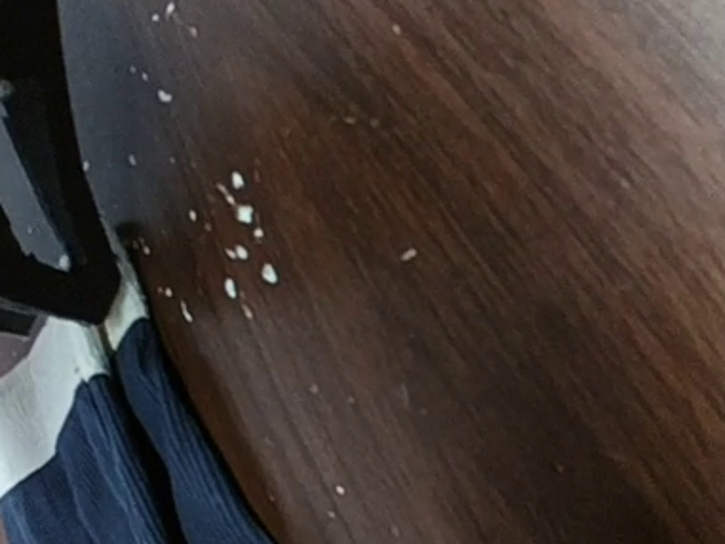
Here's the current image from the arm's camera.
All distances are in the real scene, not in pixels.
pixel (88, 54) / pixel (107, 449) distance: 12.3 cm
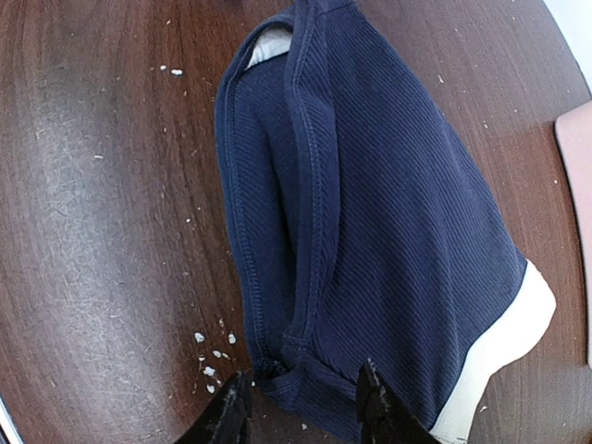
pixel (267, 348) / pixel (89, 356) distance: 7.5 cm
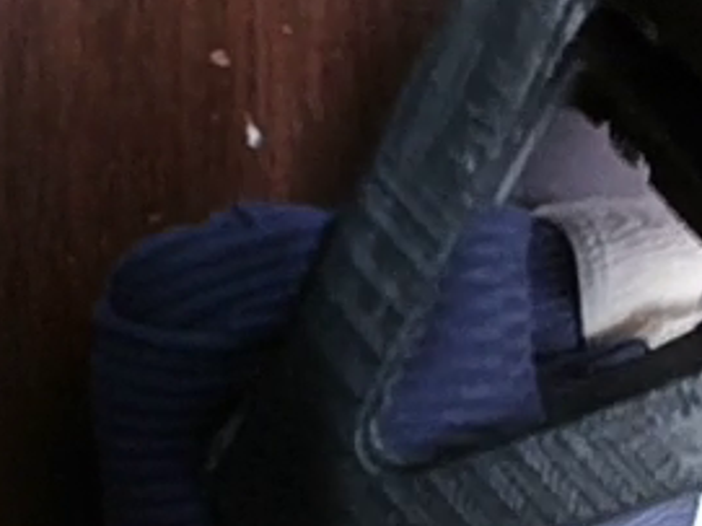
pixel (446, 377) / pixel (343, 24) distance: 5.8 cm
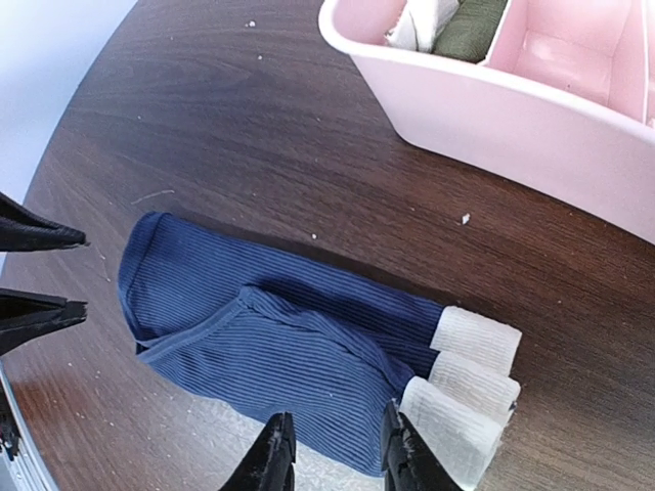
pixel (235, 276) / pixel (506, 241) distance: 14.2 cm
